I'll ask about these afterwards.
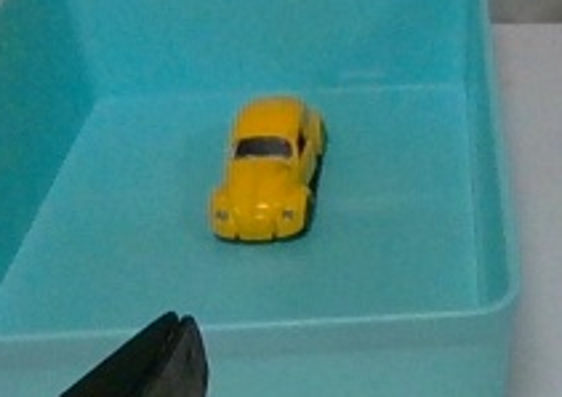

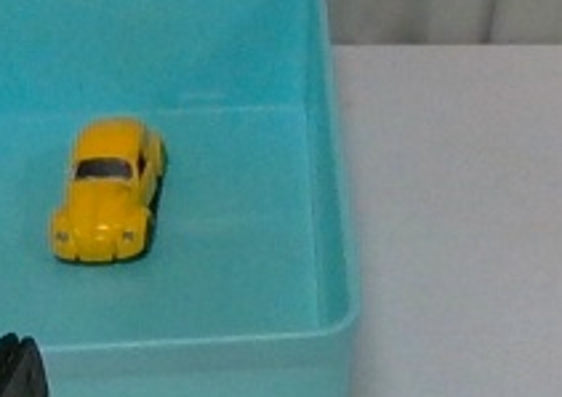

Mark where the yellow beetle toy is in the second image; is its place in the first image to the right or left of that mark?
Right

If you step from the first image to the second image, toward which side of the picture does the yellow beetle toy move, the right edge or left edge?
Left edge

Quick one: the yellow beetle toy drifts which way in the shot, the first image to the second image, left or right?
Left

